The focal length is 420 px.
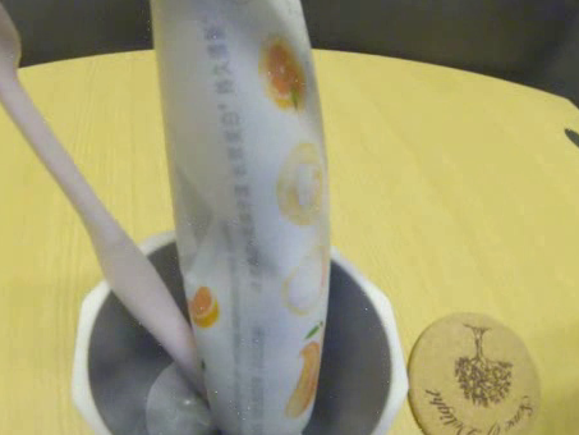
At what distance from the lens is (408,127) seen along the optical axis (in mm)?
364

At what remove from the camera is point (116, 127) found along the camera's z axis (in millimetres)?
291

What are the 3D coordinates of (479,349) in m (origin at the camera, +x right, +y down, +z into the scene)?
(0.116, 0.081, 0.212)

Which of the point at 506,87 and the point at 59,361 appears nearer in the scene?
the point at 59,361

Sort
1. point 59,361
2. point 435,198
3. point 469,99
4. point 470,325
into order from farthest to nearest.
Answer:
point 469,99 → point 435,198 → point 470,325 → point 59,361

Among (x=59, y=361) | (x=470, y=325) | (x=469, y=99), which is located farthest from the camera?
(x=469, y=99)

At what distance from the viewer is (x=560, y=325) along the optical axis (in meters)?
0.245

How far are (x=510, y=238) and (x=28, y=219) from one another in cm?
34.6

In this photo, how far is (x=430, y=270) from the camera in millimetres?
248

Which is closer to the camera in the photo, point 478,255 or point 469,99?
point 478,255

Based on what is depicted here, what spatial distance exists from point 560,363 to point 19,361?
0.334 meters

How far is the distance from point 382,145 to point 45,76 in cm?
32.7

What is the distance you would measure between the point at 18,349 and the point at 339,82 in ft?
1.238

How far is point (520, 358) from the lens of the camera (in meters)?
0.213

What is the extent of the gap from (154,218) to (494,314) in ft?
0.741

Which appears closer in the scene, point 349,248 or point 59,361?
point 59,361

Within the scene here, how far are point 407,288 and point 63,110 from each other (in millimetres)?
307

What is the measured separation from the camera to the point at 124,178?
25.5 centimetres

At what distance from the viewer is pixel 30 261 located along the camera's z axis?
0.198 meters

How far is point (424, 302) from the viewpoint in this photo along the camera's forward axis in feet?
0.753

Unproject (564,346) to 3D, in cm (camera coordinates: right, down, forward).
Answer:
(20.4, 9.0, 23.3)

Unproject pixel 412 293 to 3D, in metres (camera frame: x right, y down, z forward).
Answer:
(0.074, 0.048, 0.232)

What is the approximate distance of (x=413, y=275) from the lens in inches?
9.51
